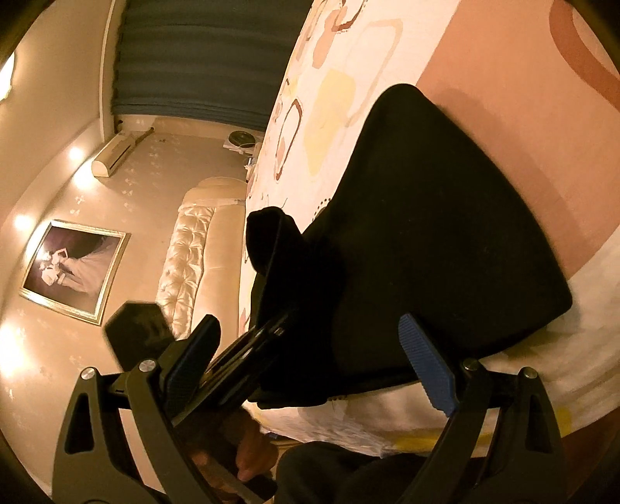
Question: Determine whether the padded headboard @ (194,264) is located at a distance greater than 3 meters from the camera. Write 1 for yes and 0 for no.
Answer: 0

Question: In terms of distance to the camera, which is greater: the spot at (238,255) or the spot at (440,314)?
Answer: The spot at (238,255)

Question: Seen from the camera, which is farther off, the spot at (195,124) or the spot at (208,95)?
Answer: The spot at (195,124)

